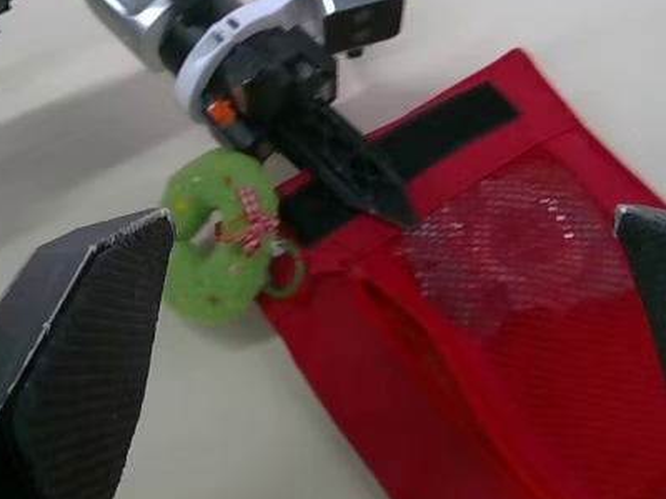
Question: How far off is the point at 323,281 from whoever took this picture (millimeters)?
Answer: about 277 mm

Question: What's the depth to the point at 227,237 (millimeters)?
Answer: about 267 mm

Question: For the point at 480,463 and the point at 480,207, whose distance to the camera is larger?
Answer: the point at 480,207

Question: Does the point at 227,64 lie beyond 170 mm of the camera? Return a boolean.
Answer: true

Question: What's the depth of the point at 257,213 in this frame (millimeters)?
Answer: about 266 mm

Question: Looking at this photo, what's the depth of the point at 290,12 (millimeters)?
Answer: about 286 mm

